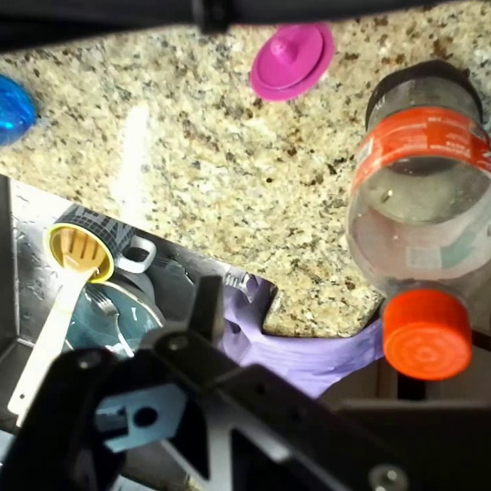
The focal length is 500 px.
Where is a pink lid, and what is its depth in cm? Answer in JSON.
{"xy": [286, 61], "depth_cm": 27.4}
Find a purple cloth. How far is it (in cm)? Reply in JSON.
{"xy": [305, 355], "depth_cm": 53.1}
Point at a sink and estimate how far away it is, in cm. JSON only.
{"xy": [13, 253], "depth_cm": 80.6}
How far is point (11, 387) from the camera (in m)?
0.860
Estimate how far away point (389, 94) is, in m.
0.304
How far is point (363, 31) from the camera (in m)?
0.330
